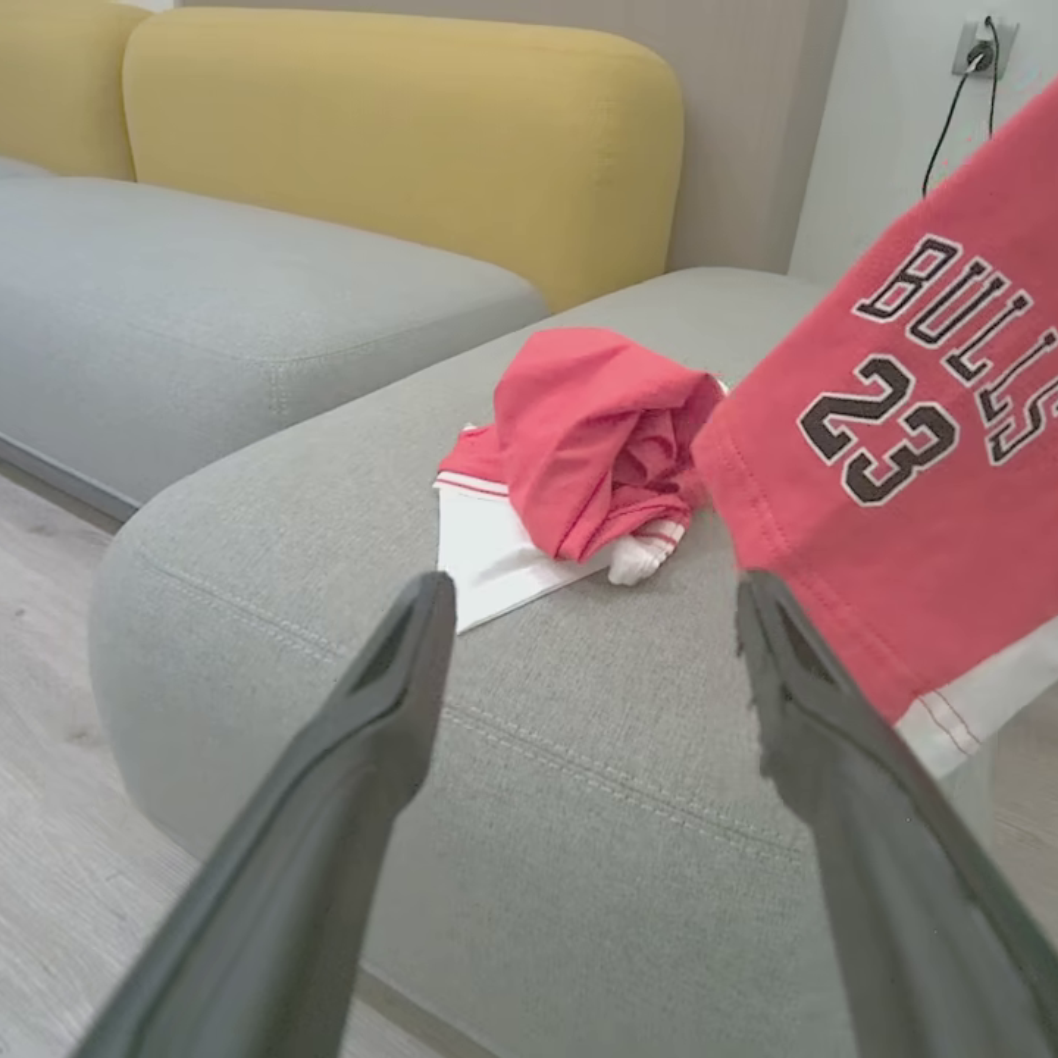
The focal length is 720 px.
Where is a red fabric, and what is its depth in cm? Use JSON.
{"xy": [601, 409], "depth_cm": 39.1}
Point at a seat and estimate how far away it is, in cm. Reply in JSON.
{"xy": [112, 321], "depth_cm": 79.4}
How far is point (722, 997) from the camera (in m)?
0.32
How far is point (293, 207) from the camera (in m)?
1.34
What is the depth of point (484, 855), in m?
0.35
